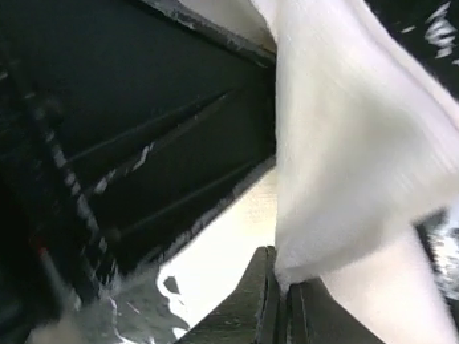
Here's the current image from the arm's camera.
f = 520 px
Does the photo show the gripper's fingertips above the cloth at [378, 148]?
No

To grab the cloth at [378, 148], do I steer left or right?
Right

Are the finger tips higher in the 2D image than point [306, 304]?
Yes

